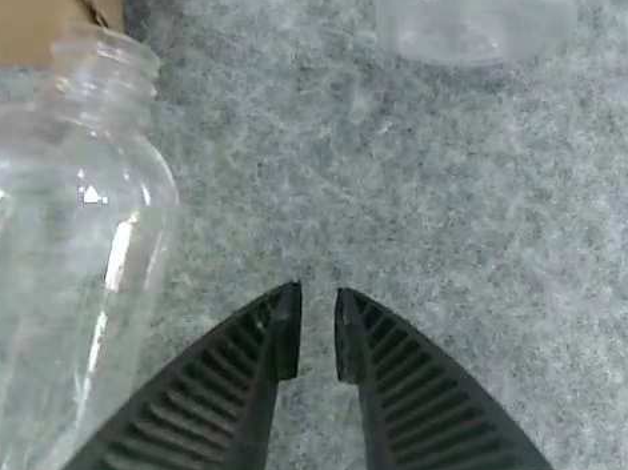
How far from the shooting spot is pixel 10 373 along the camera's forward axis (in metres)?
0.108

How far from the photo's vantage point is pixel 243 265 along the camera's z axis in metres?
0.139

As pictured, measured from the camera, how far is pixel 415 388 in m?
0.099

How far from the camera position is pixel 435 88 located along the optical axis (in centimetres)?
14.6

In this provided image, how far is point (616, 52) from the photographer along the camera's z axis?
6.03 inches

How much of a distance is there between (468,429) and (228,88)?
91 mm

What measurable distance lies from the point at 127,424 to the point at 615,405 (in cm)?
11.9

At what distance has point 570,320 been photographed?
14.8 cm

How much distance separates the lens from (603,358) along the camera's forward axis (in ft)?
0.489

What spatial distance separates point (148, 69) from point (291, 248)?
0.166ft

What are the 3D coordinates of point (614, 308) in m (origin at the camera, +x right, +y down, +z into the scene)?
(0.077, 0.019, 0.150)

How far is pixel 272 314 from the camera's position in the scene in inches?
4.57

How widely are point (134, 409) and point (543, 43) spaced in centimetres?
12.8

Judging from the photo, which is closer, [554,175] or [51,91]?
[51,91]

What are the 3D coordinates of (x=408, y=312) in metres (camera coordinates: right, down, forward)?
(0.023, 0.019, 0.143)

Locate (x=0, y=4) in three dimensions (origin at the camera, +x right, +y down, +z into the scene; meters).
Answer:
(-0.054, -0.040, 0.108)

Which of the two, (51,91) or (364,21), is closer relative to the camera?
(51,91)

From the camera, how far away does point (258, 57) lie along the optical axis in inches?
5.55

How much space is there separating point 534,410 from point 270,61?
0.348ft

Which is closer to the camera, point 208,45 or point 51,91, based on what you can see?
point 51,91

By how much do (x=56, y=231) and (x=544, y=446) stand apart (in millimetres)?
120
